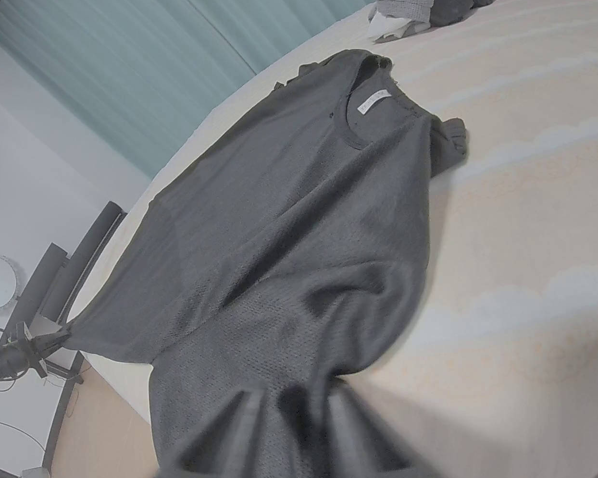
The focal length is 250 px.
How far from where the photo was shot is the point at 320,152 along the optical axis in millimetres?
229

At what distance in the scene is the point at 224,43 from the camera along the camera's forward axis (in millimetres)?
1289

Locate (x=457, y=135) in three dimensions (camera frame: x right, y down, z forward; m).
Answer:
(0.091, -0.060, 0.124)

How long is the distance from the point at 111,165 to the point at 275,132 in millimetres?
2554

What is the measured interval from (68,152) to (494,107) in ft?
9.373

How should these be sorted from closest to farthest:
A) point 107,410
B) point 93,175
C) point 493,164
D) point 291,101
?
point 493,164 → point 291,101 → point 107,410 → point 93,175

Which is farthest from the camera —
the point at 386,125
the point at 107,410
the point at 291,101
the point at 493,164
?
the point at 107,410

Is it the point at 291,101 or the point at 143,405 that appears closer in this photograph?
the point at 143,405

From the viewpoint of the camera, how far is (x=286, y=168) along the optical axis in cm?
26.9

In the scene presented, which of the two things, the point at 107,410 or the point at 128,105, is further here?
the point at 128,105

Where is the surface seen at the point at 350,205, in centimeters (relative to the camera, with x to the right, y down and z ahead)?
(3.0, -2.0, 14.7)

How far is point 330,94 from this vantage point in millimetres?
282

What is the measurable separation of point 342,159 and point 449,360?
0.166m

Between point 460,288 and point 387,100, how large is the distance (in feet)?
0.561

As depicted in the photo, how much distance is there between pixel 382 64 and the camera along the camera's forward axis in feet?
0.788

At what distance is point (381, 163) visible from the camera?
14.2cm

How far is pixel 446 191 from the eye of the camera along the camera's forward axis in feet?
0.373

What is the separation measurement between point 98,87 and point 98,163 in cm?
72.8

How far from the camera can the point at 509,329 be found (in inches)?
2.51

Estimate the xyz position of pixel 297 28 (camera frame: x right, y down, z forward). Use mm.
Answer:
(5, -1209, 1182)

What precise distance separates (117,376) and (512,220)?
0.356 m

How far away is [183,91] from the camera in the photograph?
1582 mm

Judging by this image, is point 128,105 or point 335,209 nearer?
point 335,209
